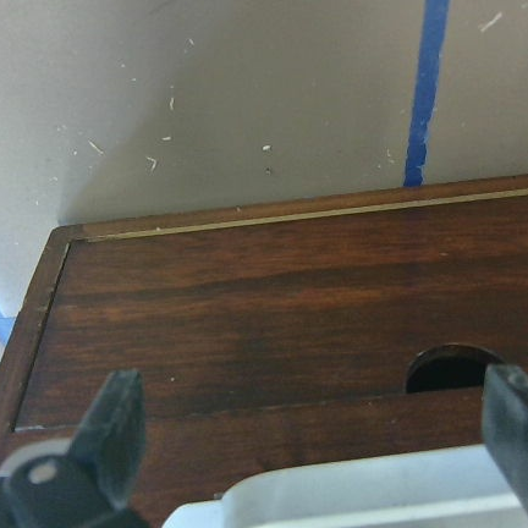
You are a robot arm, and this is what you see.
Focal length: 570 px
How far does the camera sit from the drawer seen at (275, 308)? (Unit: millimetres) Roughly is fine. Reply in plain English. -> In camera coordinates, the drawer seen at (275, 308) has a depth of 233 millimetres.
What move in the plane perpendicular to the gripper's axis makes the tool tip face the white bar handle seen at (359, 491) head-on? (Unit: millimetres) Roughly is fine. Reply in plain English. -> Lining the jaws up with the white bar handle seen at (359, 491) requires a translation of 13 millimetres to the right and 34 millimetres down.
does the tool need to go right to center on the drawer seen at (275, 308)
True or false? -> false
